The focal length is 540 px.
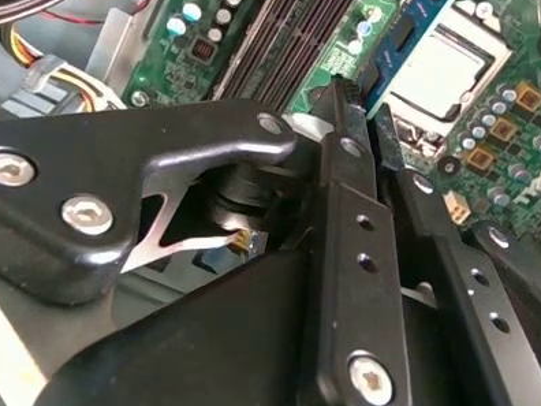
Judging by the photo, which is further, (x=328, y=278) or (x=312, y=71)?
(x=312, y=71)

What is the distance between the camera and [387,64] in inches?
6.13

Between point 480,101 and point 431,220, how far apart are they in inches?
6.11

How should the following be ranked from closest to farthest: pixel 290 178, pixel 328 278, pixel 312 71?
1. pixel 328 278
2. pixel 290 178
3. pixel 312 71

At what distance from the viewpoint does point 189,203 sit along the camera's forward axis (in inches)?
4.52

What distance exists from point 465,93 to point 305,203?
15.5 cm

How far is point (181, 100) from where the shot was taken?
0.256m

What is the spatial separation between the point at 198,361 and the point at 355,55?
194 millimetres

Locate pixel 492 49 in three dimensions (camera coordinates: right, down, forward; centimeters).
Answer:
(9.7, -6.7, 22.5)

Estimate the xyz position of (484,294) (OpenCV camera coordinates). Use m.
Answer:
(0.036, 0.015, 0.090)

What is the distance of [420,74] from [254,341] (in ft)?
0.617

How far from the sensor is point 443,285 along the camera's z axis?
0.093 metres

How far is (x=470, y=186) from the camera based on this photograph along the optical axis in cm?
27.2

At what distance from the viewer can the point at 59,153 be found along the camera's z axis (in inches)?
3.25

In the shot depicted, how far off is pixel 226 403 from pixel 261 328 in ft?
0.044

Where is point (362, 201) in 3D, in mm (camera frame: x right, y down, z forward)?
(18, 0, 102)

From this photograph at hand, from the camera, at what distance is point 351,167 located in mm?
121

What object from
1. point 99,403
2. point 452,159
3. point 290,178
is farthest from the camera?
point 452,159

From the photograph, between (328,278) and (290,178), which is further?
(290,178)

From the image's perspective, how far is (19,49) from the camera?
0.714 ft

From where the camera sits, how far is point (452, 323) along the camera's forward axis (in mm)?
87

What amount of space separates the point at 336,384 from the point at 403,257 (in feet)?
0.167

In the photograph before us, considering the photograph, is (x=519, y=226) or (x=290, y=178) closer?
(x=290, y=178)
